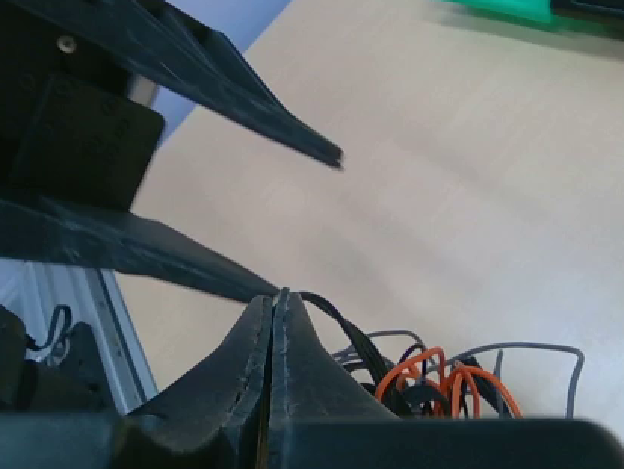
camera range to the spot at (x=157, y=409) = 3.1 in
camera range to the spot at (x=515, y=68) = 15.6 in
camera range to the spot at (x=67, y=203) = 7.0 in
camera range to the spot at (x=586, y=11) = 13.2 in
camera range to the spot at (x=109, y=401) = 18.5 in
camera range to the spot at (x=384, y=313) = 14.3 in
